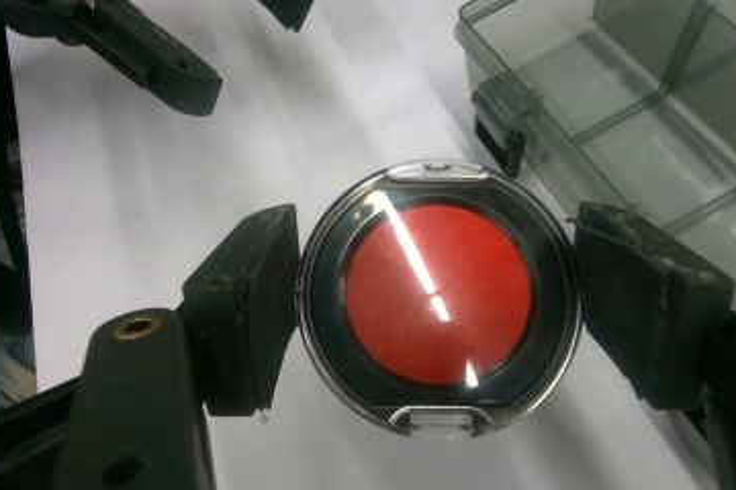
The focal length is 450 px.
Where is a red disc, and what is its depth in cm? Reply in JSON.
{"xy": [438, 290], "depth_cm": 8.9}
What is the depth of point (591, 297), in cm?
8.7
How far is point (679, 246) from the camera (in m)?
0.073
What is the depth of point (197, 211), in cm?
20.3
